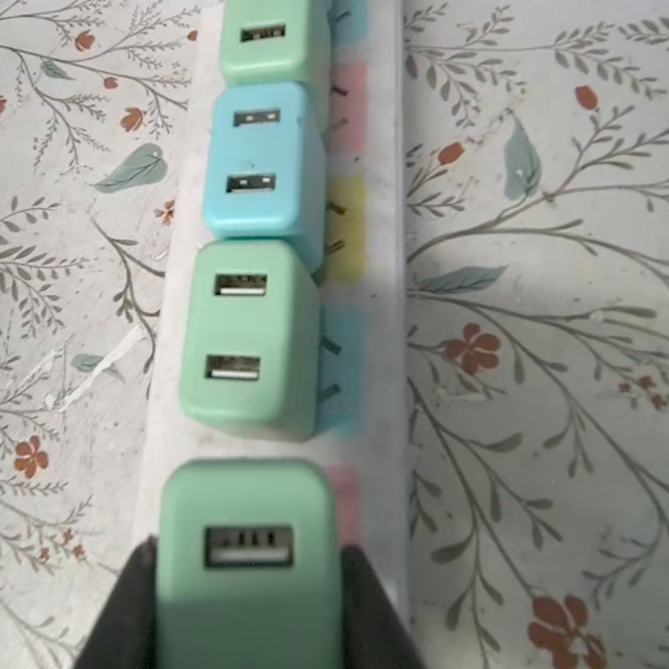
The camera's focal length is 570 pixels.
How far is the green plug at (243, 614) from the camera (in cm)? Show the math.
Physical size ≈ 2.5 cm
Endpoints: (155, 614), (343, 614)
Size in pixels = 343 - 155 = 188 px
Distance from the camera = focal length * physical size / size in pixels = 570 * 2.5 / 188 = 7.6 cm
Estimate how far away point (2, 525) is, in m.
0.21
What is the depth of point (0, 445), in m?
0.22
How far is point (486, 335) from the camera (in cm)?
18.5
